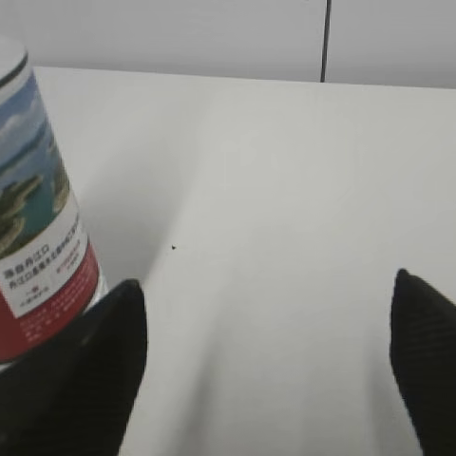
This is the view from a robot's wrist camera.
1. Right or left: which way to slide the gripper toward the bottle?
Left, I think.
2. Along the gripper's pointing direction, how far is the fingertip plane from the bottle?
Still 2.6 cm.
